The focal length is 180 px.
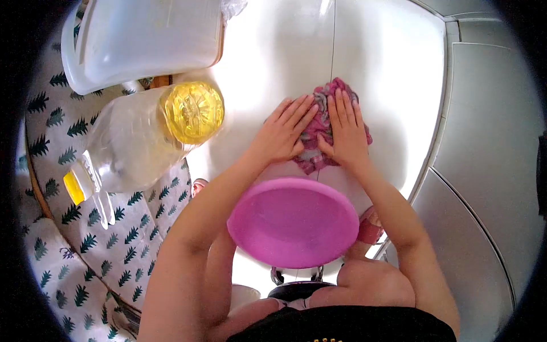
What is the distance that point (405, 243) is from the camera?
0.257m

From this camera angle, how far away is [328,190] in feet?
1.164

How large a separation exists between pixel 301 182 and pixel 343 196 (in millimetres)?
96

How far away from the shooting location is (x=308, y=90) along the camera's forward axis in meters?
0.340

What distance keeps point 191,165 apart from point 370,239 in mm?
605

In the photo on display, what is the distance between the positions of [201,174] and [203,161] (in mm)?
49

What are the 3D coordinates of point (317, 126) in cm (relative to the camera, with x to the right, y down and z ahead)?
(7.6, -10.7, 36.7)

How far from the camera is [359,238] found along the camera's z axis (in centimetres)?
50.3

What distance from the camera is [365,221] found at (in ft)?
1.618

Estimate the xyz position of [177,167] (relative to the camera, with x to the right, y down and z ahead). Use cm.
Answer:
(-28.8, -2.3, 42.1)

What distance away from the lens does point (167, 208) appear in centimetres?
40.0

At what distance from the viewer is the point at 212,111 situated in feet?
1.184

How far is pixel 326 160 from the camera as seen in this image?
1.372 feet

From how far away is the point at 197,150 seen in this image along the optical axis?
1.443 ft

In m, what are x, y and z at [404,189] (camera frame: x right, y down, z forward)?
(0.369, 0.042, 0.435)
